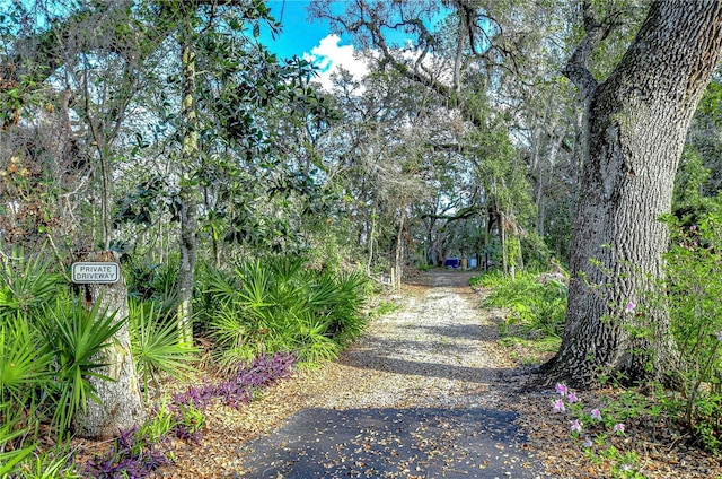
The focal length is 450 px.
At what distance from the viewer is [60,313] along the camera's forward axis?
341 cm

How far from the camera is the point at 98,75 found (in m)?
4.36

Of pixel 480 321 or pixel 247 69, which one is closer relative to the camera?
pixel 247 69

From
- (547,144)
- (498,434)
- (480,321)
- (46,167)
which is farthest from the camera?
(547,144)

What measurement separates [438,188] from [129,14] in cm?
1592

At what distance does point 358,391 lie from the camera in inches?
207

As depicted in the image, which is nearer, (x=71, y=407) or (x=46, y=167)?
(x=71, y=407)

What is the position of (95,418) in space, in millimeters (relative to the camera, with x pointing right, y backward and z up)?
(-2001, -3387, -1347)

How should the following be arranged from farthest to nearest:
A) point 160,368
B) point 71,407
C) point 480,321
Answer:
point 480,321 > point 160,368 > point 71,407

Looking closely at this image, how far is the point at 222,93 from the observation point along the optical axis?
5207 mm

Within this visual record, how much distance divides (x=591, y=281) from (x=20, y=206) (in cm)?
628

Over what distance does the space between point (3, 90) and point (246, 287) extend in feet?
10.4

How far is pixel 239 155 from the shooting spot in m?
5.62

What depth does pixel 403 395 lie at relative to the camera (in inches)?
197

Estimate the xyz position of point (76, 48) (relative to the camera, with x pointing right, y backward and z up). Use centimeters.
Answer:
(-264, -417, 177)

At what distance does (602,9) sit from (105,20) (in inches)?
250

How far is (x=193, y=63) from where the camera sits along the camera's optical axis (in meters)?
5.29

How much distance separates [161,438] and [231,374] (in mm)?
1727

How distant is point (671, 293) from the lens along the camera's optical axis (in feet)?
12.0

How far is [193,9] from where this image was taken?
4629 mm

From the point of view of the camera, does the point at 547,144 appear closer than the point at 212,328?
No

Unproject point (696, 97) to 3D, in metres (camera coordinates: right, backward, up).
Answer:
(3.27, -4.38, 1.38)

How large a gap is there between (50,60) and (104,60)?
98 centimetres
